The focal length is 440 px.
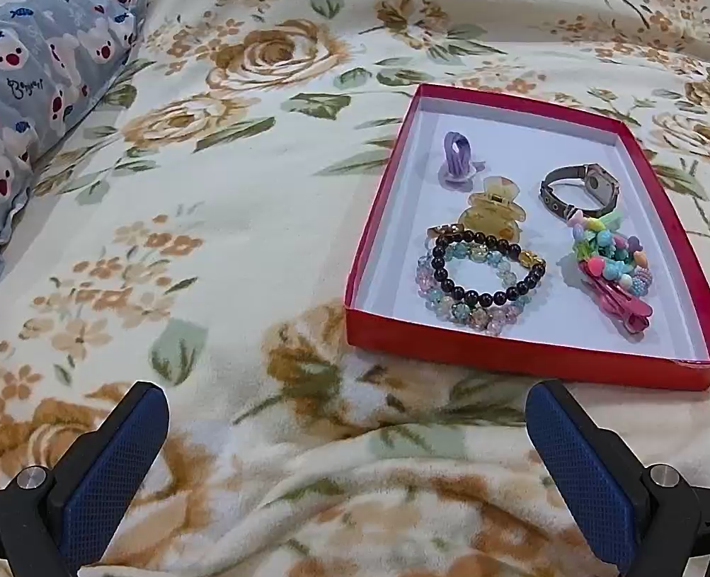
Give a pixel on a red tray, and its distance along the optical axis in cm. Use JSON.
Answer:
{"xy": [524, 352], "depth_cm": 19.0}

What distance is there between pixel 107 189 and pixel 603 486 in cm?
45.5

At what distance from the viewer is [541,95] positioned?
0.433 m

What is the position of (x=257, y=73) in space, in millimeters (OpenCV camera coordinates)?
(-126, -276, 503)

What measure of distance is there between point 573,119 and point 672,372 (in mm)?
285

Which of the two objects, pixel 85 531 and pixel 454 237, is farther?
pixel 454 237

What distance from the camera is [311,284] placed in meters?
0.258

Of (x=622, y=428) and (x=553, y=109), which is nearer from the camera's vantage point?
(x=622, y=428)

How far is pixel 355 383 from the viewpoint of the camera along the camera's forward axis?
218 mm

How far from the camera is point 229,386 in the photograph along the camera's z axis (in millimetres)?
230

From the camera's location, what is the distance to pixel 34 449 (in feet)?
0.675

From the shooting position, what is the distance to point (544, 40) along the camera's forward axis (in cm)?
51.2

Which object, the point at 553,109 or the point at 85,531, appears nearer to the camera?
the point at 85,531

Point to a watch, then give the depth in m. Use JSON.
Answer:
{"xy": [579, 192], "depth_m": 0.307}

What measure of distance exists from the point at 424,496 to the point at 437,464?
1.5 cm

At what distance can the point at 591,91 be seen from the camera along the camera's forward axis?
43.0 cm

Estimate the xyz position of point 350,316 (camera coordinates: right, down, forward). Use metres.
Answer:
(-0.002, 0.013, 0.203)

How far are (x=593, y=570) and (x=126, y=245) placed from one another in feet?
1.224

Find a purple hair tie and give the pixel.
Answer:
(456, 153)

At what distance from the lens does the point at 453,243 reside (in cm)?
26.1
